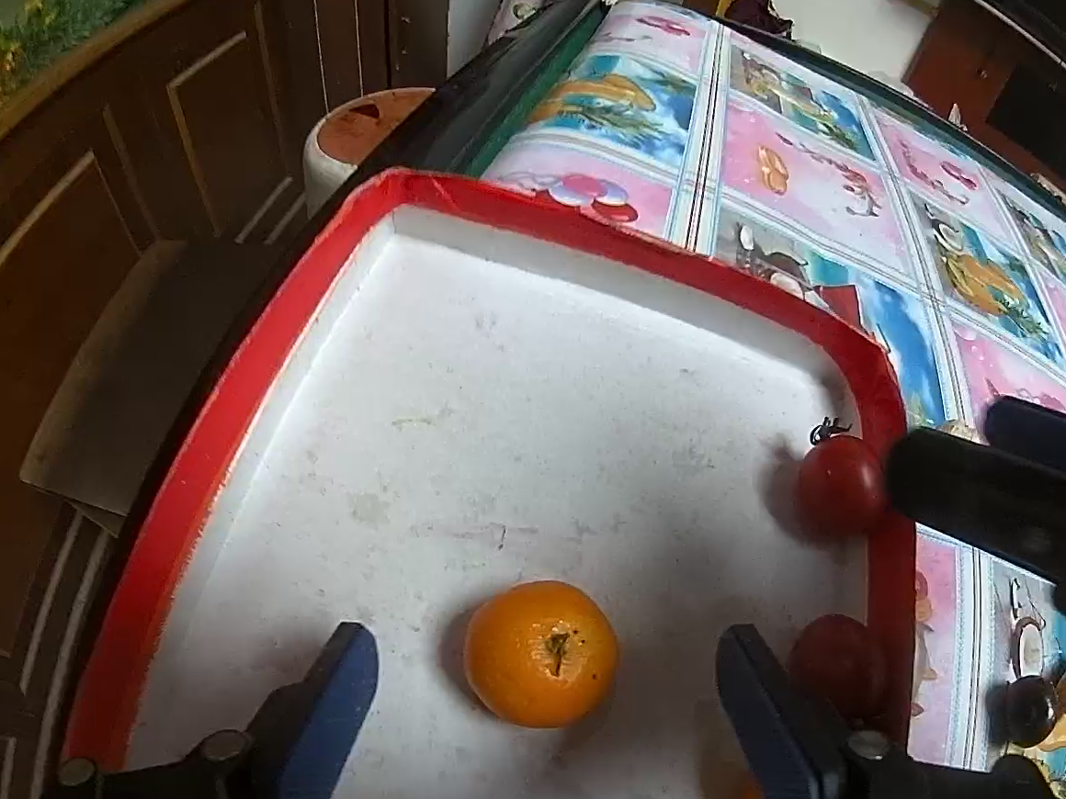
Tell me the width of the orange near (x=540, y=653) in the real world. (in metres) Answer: 0.03 metres
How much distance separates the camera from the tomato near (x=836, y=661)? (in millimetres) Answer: 130 millimetres
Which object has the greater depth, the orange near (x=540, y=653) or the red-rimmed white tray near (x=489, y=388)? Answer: the red-rimmed white tray
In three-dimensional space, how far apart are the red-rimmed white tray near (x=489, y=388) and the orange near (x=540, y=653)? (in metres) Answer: 0.09 metres
